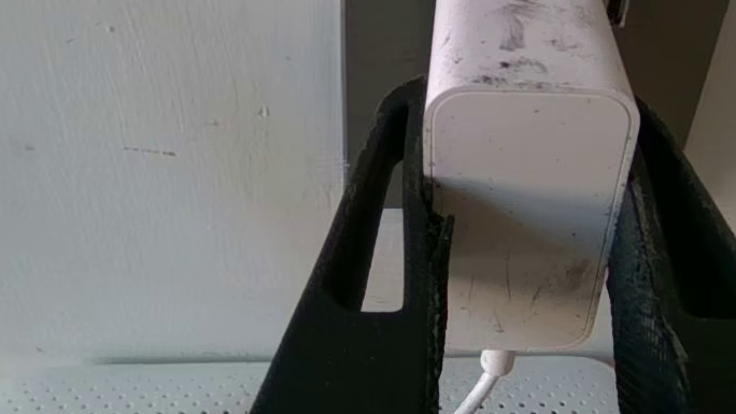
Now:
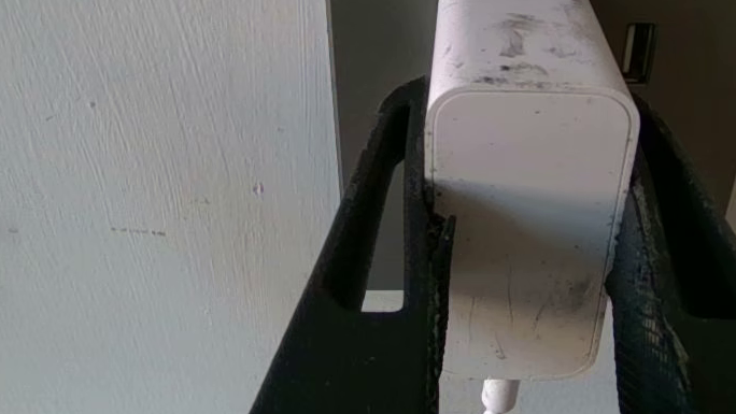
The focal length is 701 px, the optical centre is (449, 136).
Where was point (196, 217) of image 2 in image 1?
[205, 139]
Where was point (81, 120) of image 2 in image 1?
[100, 44]
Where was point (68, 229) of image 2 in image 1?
[83, 148]
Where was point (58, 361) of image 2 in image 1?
[67, 274]
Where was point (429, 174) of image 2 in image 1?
on the gripper
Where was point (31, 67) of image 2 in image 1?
out of view
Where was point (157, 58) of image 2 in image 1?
out of view
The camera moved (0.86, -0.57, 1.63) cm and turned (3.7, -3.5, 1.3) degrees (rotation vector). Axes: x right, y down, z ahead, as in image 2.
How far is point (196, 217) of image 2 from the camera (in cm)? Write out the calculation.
Same point in image 1: (205, 139)
Lens distortion: small
Corrected for the turn = (205, 139) rotated by (-3.7, 3.5, -1.3) degrees = (252, 189)
Shift in x = 252 - 196 = 56 px
Pixels from centre = 252 - 449 = -197 px
Depth = (focal length × move right - pixels from centre × move ahead) / shift = (701 × 0.86 - (-197) × 1.63) / 56 = (602.86 - (-321.11)) / 56 = 923.97 / 56 = 16.5 cm
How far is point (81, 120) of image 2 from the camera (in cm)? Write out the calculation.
Same point in image 1: (100, 44)
Lens distortion: small
Corrected for the turn = (100, 44) rotated by (-3.7, 3.5, -1.3) degrees = (152, 99)
Shift in x = 152 - 81 = 71 px
Pixels from centre = 152 - 449 = -297 px
Depth = (focal length × move right - pixels from centre × move ahead) / shift = (701 × 0.86 - (-297) × 1.63) / 71 = (602.86 - (-484.11)) / 71 = 1086.97 / 71 = 15.3 cm
